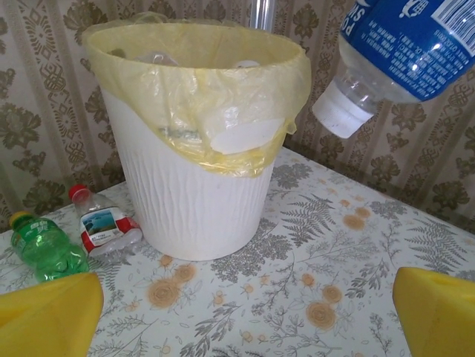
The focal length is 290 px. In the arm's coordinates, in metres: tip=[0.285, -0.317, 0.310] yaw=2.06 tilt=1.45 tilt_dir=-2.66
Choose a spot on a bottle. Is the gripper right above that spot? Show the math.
Bottle: pixel (40, 243)
Where the gripper would land: below the picture
Gap right in the picture ≈ -0.258 m
Gap up in the picture ≈ 0.216 m
Picture right, in the arm's axes = (cos(yaw), sin(yaw)) = (cos(2.06), sin(2.06)) = (-0.470, 0.883)
Picture up, in the arm's axes = (-sin(yaw), cos(yaw)) = (-0.883, -0.470)
Move = gap right × picture right + gap up × picture up = -0.258 × (-0.470, 0.883) + 0.216 × (-0.883, -0.470) = (-0.069, -0.329) m
Goal = tip + move = (0.285, -0.317) + (-0.069, -0.329) = (0.216, -0.646) m
Length of the move = √((-0.069)² + (-0.329)²) = 0.336 m
Lined up (within 0.02 m)? 0.336 ≥ 0.02, so no
